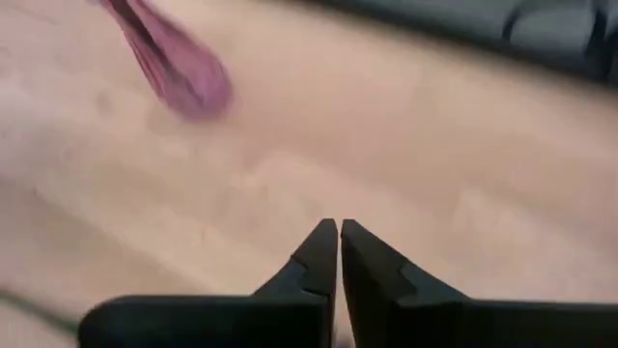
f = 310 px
Judging by depth only, is the surface at column 447, row 191 nearer to the viewer than the surface at column 334, row 264? Write 1 for yes and 0 for no.
0
Say how far the surface at column 317, row 33 is from the surface at column 298, row 204. Use cm.
18.3
Tell me if the surface at column 40, row 161 is beyond 25 centimetres from the camera. Write 1 for yes and 0 for no.
1
Order the surface at column 298, row 204 and the surface at column 317, row 33 by distance to the camera: which is closest?
surface at column 298, row 204
